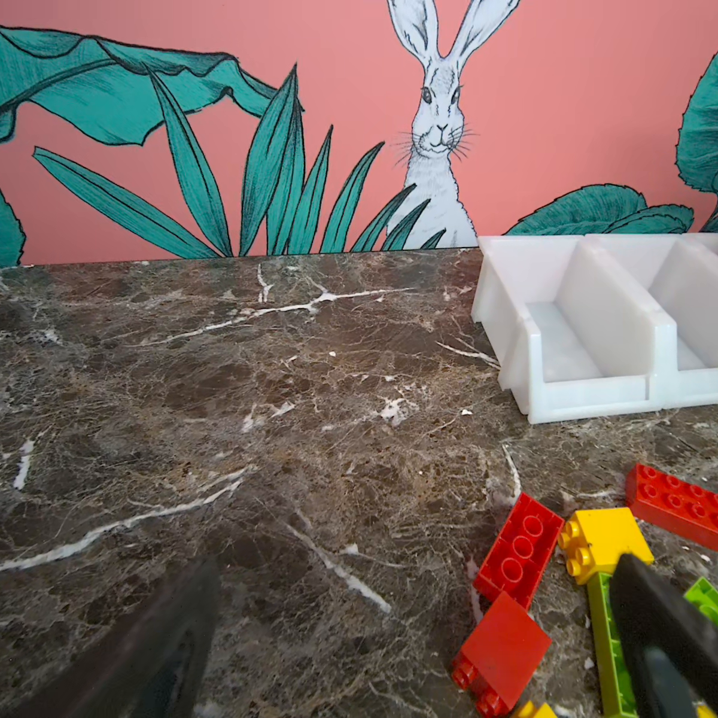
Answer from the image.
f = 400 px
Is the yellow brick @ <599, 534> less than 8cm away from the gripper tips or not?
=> Nope.
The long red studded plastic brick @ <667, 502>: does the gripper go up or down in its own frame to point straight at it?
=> Down.
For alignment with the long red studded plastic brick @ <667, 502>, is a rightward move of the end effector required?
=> Yep.
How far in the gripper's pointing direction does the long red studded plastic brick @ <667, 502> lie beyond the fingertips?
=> About 14.8cm.
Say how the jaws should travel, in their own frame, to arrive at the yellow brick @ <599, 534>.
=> Right: 11.8cm; down: 12.5cm; forward: 11.4cm.
